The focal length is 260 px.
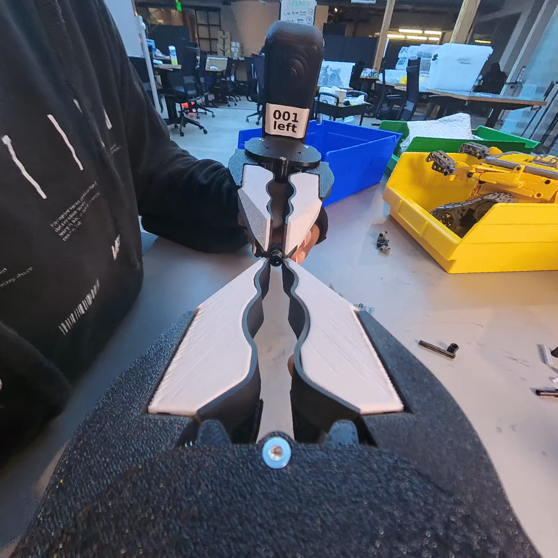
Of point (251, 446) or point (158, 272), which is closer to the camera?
point (251, 446)

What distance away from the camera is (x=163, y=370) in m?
0.072

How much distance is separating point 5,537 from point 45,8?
0.322 m

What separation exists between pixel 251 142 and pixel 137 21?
287.0 cm

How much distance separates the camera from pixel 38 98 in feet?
0.556

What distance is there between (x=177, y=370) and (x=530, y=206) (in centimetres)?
37.0

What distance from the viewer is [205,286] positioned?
300 mm

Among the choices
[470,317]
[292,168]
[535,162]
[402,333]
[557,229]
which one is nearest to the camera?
[292,168]

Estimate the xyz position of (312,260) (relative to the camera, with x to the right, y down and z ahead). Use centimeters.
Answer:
(4.5, -2.5, 35.5)

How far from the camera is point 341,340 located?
82 millimetres

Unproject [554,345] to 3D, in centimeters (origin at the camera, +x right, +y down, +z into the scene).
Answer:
(27.5, 6.7, 25.5)

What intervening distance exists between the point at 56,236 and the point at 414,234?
1.412 feet

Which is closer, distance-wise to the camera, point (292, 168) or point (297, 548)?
point (297, 548)

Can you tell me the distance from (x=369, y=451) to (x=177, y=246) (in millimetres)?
365

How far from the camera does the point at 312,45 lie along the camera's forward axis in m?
0.194

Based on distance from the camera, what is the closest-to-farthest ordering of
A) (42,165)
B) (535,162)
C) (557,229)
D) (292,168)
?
(42,165) → (292,168) → (557,229) → (535,162)

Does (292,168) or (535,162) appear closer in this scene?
(292,168)

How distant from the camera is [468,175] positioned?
36.7cm

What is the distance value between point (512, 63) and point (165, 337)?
723.2 centimetres

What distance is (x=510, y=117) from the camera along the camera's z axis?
4.648 m

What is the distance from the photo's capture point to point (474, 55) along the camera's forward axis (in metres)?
3.128

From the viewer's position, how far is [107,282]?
0.720 ft

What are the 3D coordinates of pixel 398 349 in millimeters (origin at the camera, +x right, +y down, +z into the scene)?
(37, 22, 79)
